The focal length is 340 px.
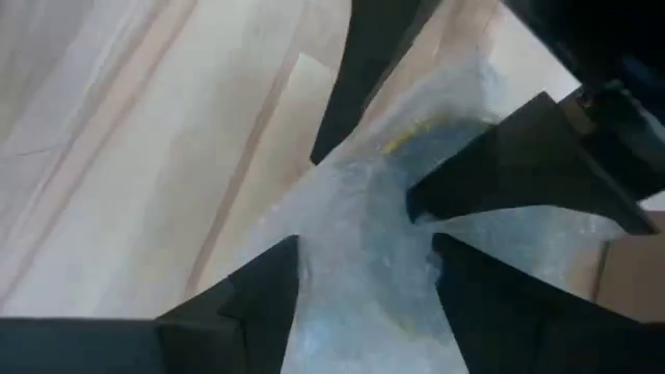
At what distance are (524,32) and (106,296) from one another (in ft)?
1.189

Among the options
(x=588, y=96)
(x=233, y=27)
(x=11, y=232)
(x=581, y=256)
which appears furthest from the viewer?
(x=581, y=256)

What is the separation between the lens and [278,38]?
0.705 feet

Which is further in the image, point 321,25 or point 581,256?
point 581,256

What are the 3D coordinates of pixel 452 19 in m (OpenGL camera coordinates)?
(0.093, 0.134, -0.263)

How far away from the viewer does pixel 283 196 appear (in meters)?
0.215

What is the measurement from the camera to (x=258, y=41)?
210 millimetres

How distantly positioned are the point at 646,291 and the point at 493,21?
24.6 centimetres

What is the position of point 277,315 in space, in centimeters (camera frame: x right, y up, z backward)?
(-1.3, -2.9, -7.7)

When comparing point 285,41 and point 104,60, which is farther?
point 285,41

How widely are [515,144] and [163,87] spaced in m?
0.181

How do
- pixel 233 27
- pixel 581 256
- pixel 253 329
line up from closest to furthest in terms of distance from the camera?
pixel 253 329 → pixel 233 27 → pixel 581 256

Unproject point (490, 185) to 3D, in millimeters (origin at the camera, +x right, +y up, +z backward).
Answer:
(51, 1, -109)

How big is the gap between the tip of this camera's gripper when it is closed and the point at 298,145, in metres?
0.123

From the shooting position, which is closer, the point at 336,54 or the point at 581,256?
the point at 336,54

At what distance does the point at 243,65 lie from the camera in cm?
20.6

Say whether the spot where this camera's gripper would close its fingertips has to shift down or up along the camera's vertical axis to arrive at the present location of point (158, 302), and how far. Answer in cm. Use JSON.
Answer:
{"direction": "down", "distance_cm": 4.6}

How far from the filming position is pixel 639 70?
3.12 inches

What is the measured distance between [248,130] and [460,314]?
16.3 cm

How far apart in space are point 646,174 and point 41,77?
0.253 meters

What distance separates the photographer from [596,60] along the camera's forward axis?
84 mm

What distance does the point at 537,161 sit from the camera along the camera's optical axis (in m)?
0.095

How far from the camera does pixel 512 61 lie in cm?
28.3

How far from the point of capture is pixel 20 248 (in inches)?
6.53

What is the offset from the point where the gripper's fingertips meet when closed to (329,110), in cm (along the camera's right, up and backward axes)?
(-1.2, 4.7, -1.1)

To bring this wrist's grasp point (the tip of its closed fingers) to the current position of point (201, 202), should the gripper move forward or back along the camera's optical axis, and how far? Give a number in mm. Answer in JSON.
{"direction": "forward", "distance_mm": 87}

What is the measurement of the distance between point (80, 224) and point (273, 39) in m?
0.153
